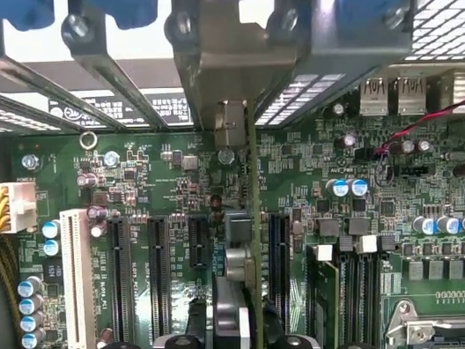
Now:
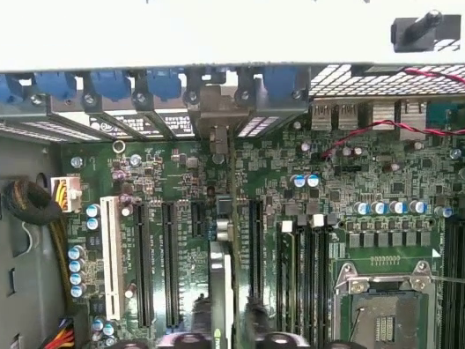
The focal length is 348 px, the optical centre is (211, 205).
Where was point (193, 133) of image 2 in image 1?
[191, 121]
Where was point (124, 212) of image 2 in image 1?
[94, 232]
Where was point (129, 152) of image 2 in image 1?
[103, 148]
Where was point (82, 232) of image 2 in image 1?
[39, 258]
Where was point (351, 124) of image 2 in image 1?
[417, 107]
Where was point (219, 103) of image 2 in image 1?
[237, 38]
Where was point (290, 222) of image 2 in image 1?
[329, 247]
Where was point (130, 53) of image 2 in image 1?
out of view
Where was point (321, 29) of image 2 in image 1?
out of view
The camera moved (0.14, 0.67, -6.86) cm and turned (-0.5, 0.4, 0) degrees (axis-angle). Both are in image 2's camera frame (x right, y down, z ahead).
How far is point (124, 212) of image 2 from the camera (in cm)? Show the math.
Match in image 1: (94, 232)
Lens distortion: small
Corrected for the turn = (94, 232) rotated by (0.5, -0.4, 0) degrees = (91, 229)
Parallax in x = 91 - 124 = -33 px
Pixels from centre = 91 - 211 = -120 px
Depth = (focal length * move right - pixels from centre * move ahead) / parallax = (348 * 0.14 - (-120) * (-6.86)) / (-33) = (48.72 - 823.2) / (-33) = -774.48 / (-33) = 23.5 cm
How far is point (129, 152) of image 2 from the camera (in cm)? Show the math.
Match in image 1: (103, 148)
Lens distortion: small
Corrected for the turn = (103, 148) rotated by (0.5, -0.4, 0) degrees = (100, 145)
Parallax in x = 100 - 129 = -29 px
Pixels from centre = 100 - 211 = -111 px
Depth = (focal length * move right - pixels from centre * move ahead) / parallax = (348 * 0.14 - (-111) * (-6.86)) / (-29) = (48.72 - 761.46) / (-29) = -712.74 / (-29) = 24.6 cm
